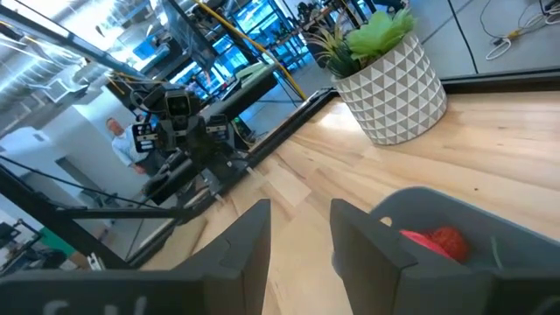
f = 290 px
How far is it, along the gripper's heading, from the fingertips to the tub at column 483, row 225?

Approximately 2.6 inches.

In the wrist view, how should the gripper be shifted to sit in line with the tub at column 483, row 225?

Slide 5.1 inches to the right and 2.1 inches down.

